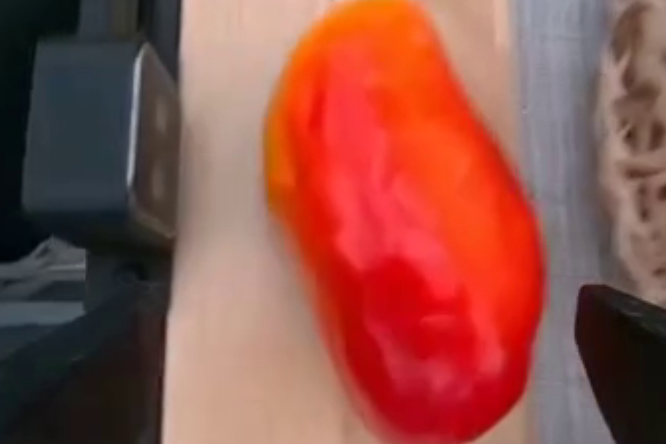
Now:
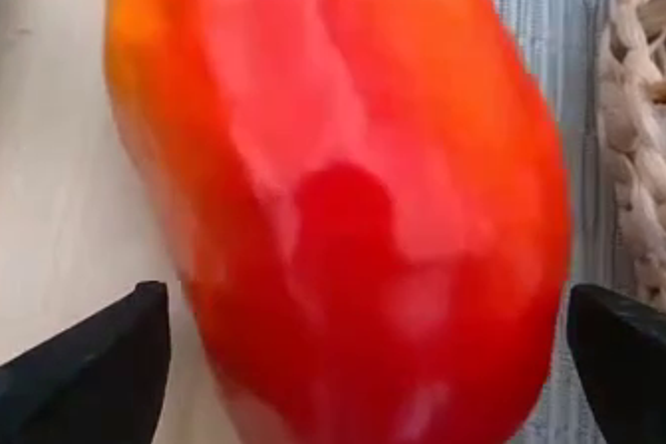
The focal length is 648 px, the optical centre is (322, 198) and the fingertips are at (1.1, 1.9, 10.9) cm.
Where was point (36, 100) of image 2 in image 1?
[222, 205]
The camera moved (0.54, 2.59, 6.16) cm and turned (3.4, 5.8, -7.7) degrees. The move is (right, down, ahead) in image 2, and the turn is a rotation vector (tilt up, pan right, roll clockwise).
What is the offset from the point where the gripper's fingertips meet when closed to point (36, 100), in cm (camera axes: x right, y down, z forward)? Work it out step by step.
Same point in image 1: (222, 205)
Lens distortion: small
Corrected for the turn = (222, 205) rotated by (-3.4, -5.8, 7.7) degrees = (151, 226)
Shift in y = 226 − 100 = 126 px
Pixels from centre = 226 − 198 = 28 px
Depth = (focal length × move down − pixels from centre × move ahead) / shift = (648 × 2.59 − 28 × 6.16) / 126 = (1678.32 − 172.48) / 126 = 1505.84 / 126 = 12.0 cm
Right of the camera = (x − centre x) × depth / focal length = (36 − 322) × 12.0 / 648 = -5.3 cm
Down from the camera = (y − centre y) × depth / focal length = (100 − 198) × 12.0 / 648 = -1.8 cm
Offset = (right, down, depth) − fingertips = (-5.3, -1.8, 12.0) − (1.1, 1.9, 10.9) = (-6.4, -3.7, 1.1) cm
Would closing now pinch that exact spot? no
